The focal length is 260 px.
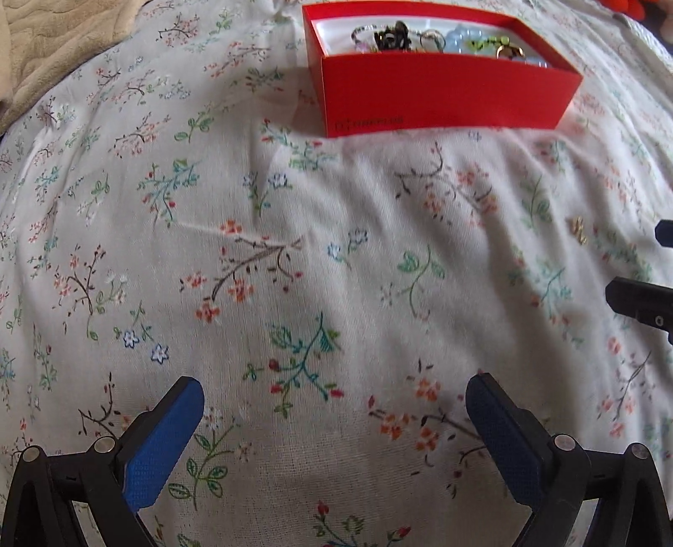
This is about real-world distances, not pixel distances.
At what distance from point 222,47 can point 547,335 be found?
33.4 centimetres

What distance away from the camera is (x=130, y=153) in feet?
0.568

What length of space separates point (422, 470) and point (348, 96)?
181 mm

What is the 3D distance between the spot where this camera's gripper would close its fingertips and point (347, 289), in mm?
32

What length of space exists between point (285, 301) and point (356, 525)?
0.324ft

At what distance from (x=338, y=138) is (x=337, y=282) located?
9.3 centimetres

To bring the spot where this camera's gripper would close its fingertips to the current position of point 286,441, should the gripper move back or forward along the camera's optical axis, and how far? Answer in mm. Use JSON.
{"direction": "back", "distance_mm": 23}

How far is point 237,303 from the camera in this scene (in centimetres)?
13.1

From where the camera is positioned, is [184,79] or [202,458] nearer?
[202,458]

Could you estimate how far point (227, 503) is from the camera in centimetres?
9.6

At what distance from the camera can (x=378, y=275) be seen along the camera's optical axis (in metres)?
0.137

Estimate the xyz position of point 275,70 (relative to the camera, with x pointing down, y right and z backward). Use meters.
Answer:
(-0.166, -0.048, -0.196)

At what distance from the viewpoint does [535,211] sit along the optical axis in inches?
5.75

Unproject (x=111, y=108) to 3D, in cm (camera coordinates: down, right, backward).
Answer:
(-17.2, -22.2, -20.6)

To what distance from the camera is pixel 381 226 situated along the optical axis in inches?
5.73

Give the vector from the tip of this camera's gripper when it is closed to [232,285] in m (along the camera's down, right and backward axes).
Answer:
(-0.034, -0.047, -0.004)

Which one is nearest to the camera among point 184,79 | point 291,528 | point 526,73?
point 291,528

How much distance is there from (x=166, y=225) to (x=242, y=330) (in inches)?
2.99

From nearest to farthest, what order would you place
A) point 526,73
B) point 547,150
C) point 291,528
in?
point 291,528 → point 526,73 → point 547,150

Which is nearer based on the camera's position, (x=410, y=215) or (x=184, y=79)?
(x=410, y=215)

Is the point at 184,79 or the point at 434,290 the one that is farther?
the point at 184,79

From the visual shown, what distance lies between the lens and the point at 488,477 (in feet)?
0.321

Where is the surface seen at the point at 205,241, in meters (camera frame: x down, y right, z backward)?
(-0.021, -0.065, -0.143)

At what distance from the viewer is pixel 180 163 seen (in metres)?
0.162

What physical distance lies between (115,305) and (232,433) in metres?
0.092

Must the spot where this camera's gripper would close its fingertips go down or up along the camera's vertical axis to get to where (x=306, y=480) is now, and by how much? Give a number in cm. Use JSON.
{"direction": "down", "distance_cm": 4.1}

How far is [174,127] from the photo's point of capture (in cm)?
17.6
